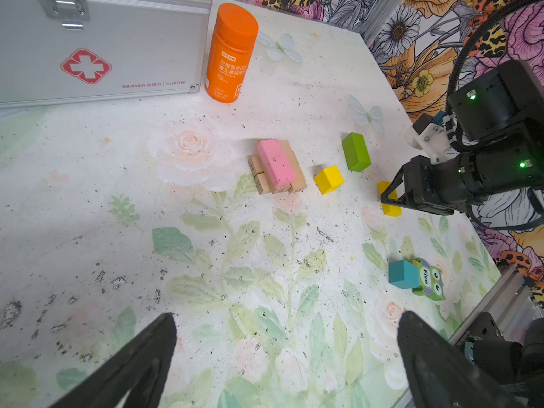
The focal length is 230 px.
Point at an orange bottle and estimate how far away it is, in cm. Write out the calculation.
Location: (236, 26)
Edge pixels: (210, 49), (250, 58)
Size in the image = sqrt((250 - 210)**2 + (58 - 49)**2) = 41 px
Actual size ~ 5.1 cm
Depth = focal length * actual size / size in the image = 230 * 5.1 / 41 = 28.6 cm
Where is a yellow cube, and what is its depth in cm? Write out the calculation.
Location: (329, 180)
Edge pixels: (317, 185), (340, 173)
Size in the image = sqrt((340 - 317)**2 + (185 - 173)**2) = 26 px
Actual size ~ 4.1 cm
Depth = focal length * actual size / size in the image = 230 * 4.1 / 26 = 36.3 cm
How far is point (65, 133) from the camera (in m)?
0.247
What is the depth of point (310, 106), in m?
0.451
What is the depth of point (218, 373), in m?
0.223
